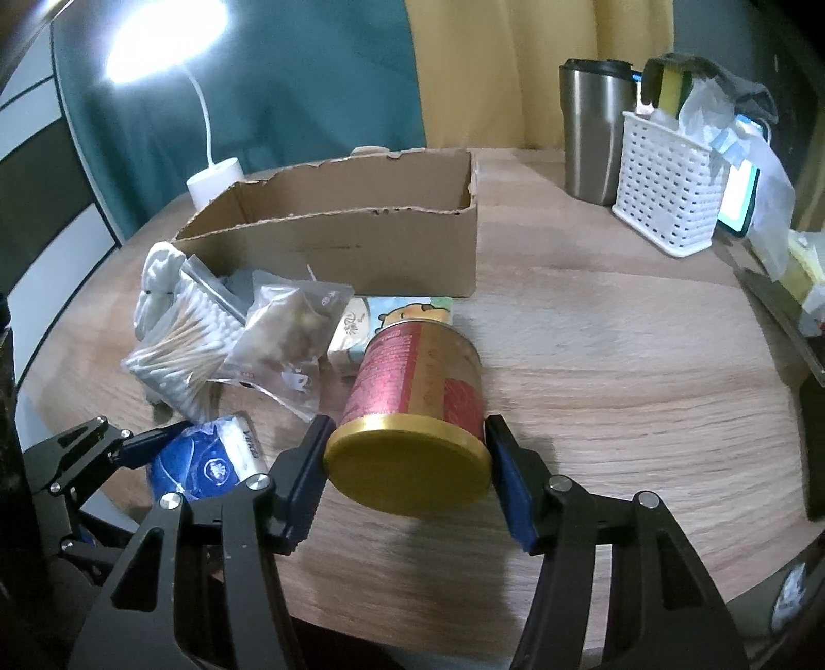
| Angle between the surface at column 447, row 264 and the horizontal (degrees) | 87 degrees |
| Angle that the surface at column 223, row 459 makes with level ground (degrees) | 11 degrees |
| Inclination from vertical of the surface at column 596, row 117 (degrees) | 2 degrees |
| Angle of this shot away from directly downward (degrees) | 42 degrees |
